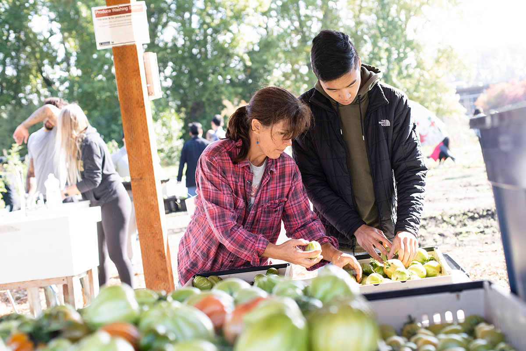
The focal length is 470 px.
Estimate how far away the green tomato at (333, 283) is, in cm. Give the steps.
Opposite edges: (307, 288), (359, 288)
Actual span ≈ 10.7 cm
Apparent span = 359 - 307 = 52 px
Distance = focal length · actual span / apparent span = 470 · 10.7 / 52 = 96.7 cm
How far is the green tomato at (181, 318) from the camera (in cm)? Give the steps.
Opposite edges: (140, 317), (215, 332)
Actual span ≈ 13.2 cm
Apparent span = √((215 - 140)² + (332 - 317)²) = 76 px
Distance = focal length · actual span / apparent span = 470 · 13.2 / 76 = 81.6 cm
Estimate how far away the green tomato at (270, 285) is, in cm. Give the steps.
Opposite edges: (256, 285), (284, 277)
Actual span ≈ 7.3 cm
Apparent span = √((284 - 256)² + (285 - 277)²) = 29 px
Distance = focal length · actual span / apparent span = 470 · 7.3 / 29 = 118.3 cm
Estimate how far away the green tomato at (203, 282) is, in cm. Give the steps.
Opposite edges: (193, 281), (213, 285)
Actual span ≈ 7.4 cm
Apparent span = √((213 - 193)² + (285 - 281)²) = 20 px
Distance = focal length · actual span / apparent span = 470 · 7.4 / 20 = 173.9 cm
